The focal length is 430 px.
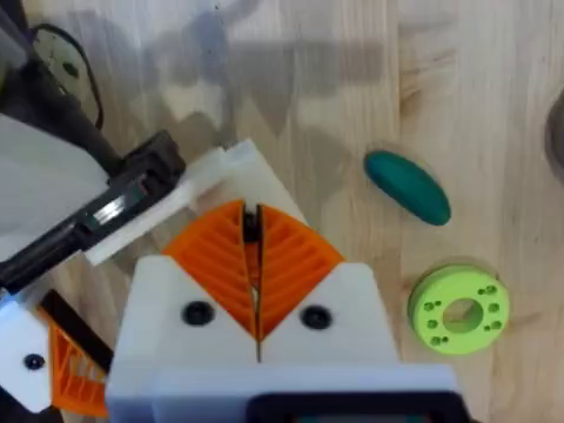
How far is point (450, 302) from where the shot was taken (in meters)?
0.408

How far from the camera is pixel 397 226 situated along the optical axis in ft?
1.312

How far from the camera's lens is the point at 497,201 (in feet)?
1.313

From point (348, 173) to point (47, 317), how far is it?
0.260 metres

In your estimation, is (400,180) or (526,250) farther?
(526,250)

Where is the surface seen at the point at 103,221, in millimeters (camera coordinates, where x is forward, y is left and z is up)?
(175, 74, -4)

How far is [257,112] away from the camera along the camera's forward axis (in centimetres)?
35.6

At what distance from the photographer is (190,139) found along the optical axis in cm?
35.8

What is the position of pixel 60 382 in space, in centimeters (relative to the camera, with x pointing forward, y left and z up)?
(22.2, 11.8, -9.1)

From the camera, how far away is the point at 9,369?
0.208m

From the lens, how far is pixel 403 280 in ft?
1.374

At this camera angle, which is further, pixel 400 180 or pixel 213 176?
pixel 400 180

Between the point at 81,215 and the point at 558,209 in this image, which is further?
the point at 558,209

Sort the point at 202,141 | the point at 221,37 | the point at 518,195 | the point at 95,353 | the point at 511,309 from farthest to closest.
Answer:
1. the point at 511,309
2. the point at 518,195
3. the point at 202,141
4. the point at 221,37
5. the point at 95,353

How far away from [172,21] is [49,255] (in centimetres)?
22.3

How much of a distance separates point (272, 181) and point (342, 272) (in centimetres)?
5.5

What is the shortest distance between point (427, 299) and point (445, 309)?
0.041 meters

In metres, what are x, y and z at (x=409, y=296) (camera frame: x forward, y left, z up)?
(0.425, -0.122, -0.082)

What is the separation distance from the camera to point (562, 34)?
1.172ft

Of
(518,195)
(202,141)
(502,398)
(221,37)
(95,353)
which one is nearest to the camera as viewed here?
(95,353)

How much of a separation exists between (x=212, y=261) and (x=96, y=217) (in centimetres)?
5.4

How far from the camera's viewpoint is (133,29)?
327 millimetres

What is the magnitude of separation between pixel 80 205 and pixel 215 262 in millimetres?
62
